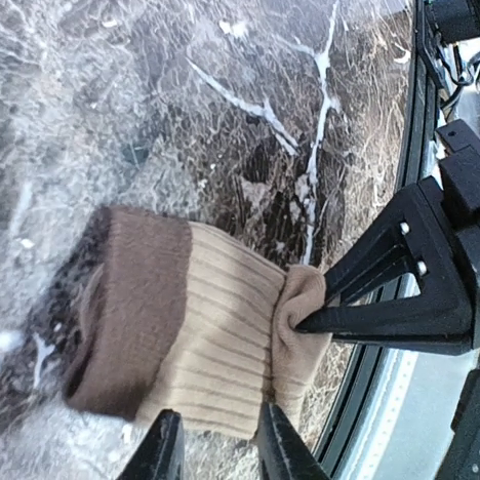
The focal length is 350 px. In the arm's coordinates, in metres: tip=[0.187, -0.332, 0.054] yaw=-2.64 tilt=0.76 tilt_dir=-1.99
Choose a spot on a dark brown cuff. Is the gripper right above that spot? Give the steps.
Dark brown cuff: at (133, 297)
Spot straight below the gripper: (154, 377)
Error right in the image ≈ -0.007 m
Error up in the image ≈ 0.031 m
Image right, in the arm's axes = (cos(yaw), sin(yaw)) = (cos(-2.64), sin(-2.64)) = (-0.877, -0.481)
Image up, in the arm's axes = (-sin(yaw), cos(yaw)) = (0.481, -0.877)
Move = error right × image right + error up × image up = -0.007 × (-0.877, -0.481) + 0.031 × (0.481, -0.877) = (0.021, -0.024) m
Goal = tip + move = (0.187, -0.332) + (0.021, -0.024) = (0.208, -0.356) m
Distance to move = √(0.021² + (-0.024)²) = 0.032 m
Lined up (within 0.02 m)? 0.032 ≥ 0.02, so no
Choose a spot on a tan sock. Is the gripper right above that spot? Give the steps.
Tan sock: at (188, 316)
Spot straight below the gripper: (154, 377)
Error right in the image ≈ 0.014 m
Error up in the image ≈ 0.022 m
Image right, in the arm's axes = (cos(yaw), sin(yaw)) = (cos(-2.64), sin(-2.64)) = (-0.877, -0.481)
Image up, in the arm's axes = (-sin(yaw), cos(yaw)) = (0.481, -0.877)
Move = error right × image right + error up × image up = 0.014 × (-0.877, -0.481) + 0.022 × (0.481, -0.877) = (-0.002, -0.026) m
Goal = tip + move = (0.187, -0.332) + (-0.002, -0.026) = (0.185, -0.358) m
Distance to move = √((-0.002)² + (-0.026)²) = 0.026 m
Lined up (within 0.02 m)? 0.026 ≥ 0.02, so no
